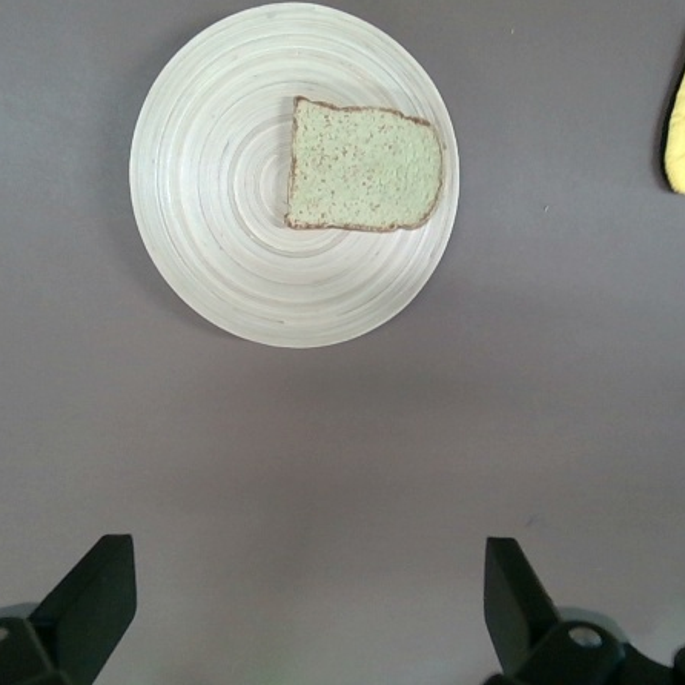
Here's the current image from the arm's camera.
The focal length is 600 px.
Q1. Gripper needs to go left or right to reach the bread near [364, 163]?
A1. Right, that's it.

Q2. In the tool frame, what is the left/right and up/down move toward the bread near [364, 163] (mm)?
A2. It's 26mm to the right and 197mm up.

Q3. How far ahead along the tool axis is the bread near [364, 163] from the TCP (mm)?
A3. 403mm along the approach axis.

